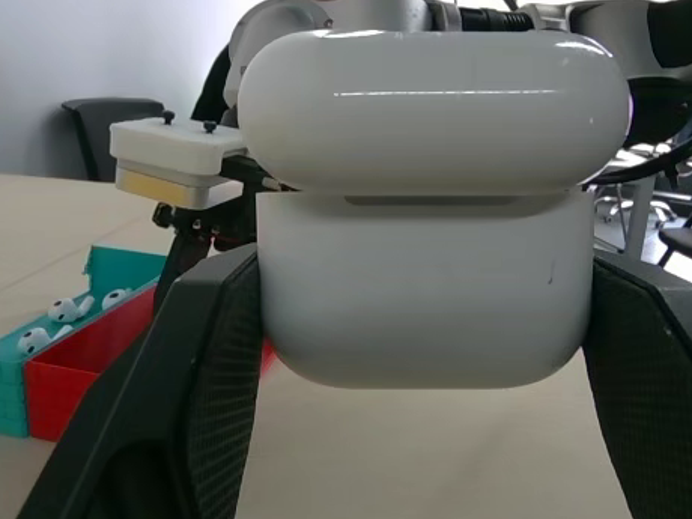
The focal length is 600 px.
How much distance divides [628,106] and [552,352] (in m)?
0.036

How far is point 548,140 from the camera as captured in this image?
0.073 metres

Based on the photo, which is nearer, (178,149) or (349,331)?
(349,331)

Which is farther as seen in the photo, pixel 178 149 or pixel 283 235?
pixel 178 149

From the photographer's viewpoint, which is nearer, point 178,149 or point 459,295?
point 459,295

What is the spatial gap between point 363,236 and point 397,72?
2.3cm

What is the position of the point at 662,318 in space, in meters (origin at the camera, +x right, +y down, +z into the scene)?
(0.038, 0.007, 0.069)

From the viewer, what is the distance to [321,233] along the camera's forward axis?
3.32 inches

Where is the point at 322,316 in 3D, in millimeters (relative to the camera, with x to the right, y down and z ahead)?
(-3, 8, 86)

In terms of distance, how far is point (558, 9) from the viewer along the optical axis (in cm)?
30.5

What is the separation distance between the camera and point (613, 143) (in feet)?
0.248

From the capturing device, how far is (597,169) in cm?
7.8

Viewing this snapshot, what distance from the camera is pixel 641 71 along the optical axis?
29.7 centimetres

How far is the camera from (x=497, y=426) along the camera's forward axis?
0.876ft

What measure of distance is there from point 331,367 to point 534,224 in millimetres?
36

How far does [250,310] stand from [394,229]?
0.023 metres

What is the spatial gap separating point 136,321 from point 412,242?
0.240 meters

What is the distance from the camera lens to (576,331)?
0.085 meters

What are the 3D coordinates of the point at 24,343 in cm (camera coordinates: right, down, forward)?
(-14.5, 3.8, 27.8)

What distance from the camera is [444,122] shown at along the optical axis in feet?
0.238
